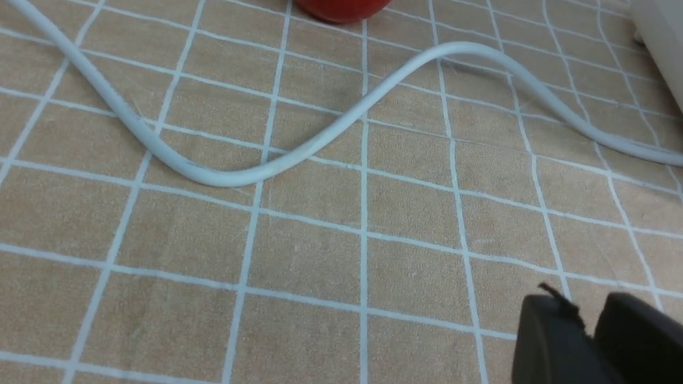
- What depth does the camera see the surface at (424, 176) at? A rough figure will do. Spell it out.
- Thirty centimetres.
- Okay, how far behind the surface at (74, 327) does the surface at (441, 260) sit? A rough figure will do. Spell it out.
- Seven centimetres.
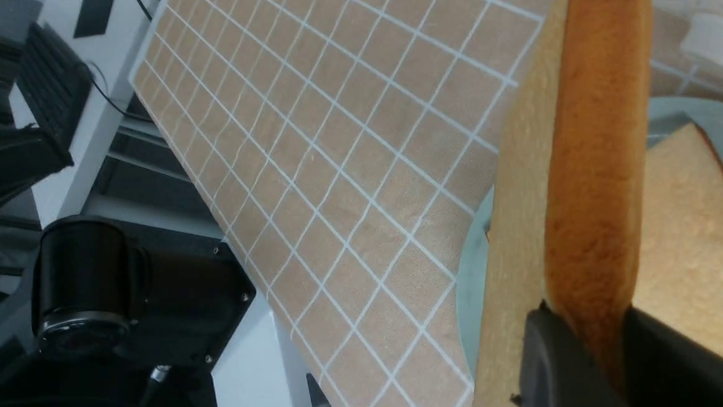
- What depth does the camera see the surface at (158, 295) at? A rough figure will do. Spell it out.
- Forty-six centimetres.
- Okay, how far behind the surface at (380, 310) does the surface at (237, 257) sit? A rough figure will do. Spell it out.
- Fourteen centimetres.
